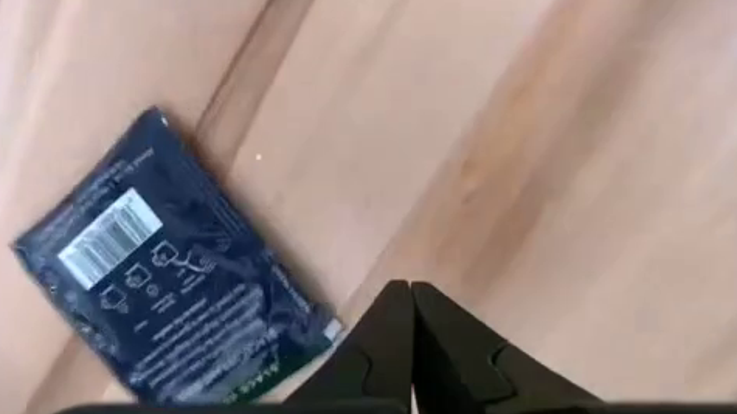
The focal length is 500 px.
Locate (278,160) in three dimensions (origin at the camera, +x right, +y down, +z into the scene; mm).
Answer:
(-22, -11, 121)

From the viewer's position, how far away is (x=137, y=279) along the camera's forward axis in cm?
13.0

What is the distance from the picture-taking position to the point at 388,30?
0.362 ft

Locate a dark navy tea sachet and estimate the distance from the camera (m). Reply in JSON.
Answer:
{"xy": [168, 272], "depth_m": 0.128}

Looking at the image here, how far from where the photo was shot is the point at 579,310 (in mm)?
121

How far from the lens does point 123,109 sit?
0.123 m

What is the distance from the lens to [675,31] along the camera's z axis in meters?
0.103

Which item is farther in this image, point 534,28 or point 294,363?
point 294,363

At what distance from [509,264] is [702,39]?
6.2 cm

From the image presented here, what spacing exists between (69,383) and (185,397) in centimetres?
3.9

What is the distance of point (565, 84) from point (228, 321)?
99 mm

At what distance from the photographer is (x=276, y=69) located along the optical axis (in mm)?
115

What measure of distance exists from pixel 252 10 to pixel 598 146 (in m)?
0.083

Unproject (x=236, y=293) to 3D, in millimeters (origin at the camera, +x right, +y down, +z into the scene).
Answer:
(-34, 22, 128)

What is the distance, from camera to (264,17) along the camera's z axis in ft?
0.370

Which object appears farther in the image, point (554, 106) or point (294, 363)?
point (294, 363)

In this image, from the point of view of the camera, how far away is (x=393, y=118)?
0.115 meters

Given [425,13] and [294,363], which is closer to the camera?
[425,13]
